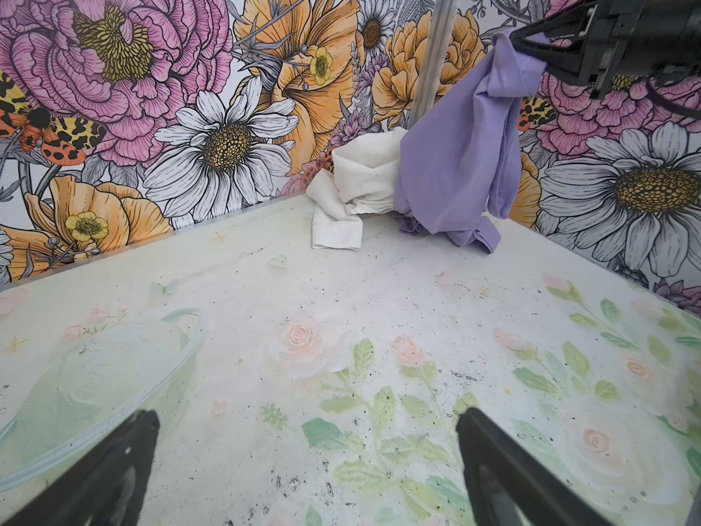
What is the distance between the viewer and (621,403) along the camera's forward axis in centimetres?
45.5

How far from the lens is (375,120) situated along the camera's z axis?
2.727 feet

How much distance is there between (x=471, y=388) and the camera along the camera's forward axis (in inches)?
17.07

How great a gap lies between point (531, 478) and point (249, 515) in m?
0.317

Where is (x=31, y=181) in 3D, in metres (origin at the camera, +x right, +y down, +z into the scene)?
(-0.490, -0.117, 0.413)

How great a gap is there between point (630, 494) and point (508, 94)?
16.58 inches

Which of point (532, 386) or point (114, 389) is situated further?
point (532, 386)

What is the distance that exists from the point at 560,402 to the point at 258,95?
2.171 ft

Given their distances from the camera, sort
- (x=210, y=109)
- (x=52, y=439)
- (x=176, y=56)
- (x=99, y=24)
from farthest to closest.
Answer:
(x=210, y=109) > (x=176, y=56) > (x=99, y=24) > (x=52, y=439)

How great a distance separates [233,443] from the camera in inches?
13.20

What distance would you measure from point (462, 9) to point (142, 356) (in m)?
0.932

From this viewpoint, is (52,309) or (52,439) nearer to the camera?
(52,439)

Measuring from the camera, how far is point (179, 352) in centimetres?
40.1

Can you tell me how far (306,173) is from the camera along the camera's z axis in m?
0.765

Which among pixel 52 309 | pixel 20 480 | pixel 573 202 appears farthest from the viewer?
pixel 573 202

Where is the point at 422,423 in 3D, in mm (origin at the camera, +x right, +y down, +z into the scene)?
(82, 176, 389)

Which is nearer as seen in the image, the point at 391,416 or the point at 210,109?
the point at 391,416

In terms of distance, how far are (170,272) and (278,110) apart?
372 mm

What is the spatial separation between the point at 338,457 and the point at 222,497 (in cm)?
12.2

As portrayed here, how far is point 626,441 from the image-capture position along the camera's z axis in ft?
1.374

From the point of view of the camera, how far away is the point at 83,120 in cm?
41.9

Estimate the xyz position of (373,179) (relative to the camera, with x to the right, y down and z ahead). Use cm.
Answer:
(3.8, -14.5, 58.3)

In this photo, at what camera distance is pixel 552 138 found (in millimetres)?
719
